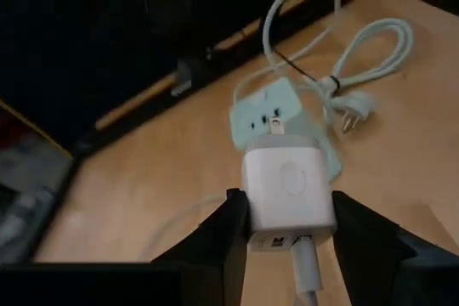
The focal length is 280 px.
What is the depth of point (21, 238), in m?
2.661
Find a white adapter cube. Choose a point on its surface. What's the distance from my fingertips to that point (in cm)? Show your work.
Where the fingertips would meet: pixel (286, 204), depth ≈ 11.0 cm
White adapter cube: pixel (286, 187), depth ≈ 10.0 cm
Forward = object depth − fingertip depth = 10.0 − 11.0 = -1.0 cm
Right of the fingertips ≈ -0.1 cm
Down from the fingertips ≈ -0.8 cm
Straight-line distance = √(forward² + right² + down²) = √((-1.0)² + (-0.1)² + (-0.8)²) = 1.3 cm
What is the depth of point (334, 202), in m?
0.096
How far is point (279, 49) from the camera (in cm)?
50.4
